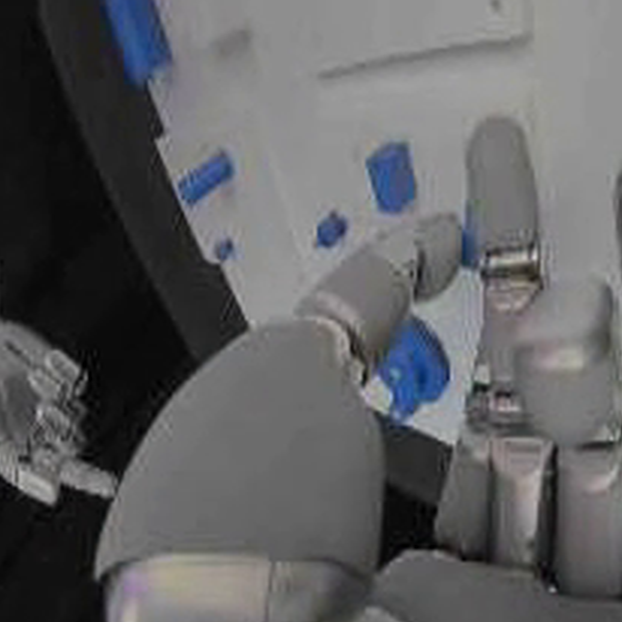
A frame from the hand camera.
Query: Give me the depth of the point at (267, 215). (Unit: cm)
Result: 28.6
Query: I'd like the distance from the camera to the point at (122, 152). (Unit: cm)
Result: 51.9
Query: I want to know how far the point at (267, 215) is from the point at (514, 22). (Unit: cm)
Result: 20.1
Query: Which is farther away in this picture, the point at (170, 143) or the point at (104, 119)?
Result: point at (104, 119)
Query: distance from camera to the point at (152, 43), in cm?
Result: 27.5
Query: Are the camera and the point at (514, 22) separated by more than 5.2 cm? Return a boolean.
Result: True
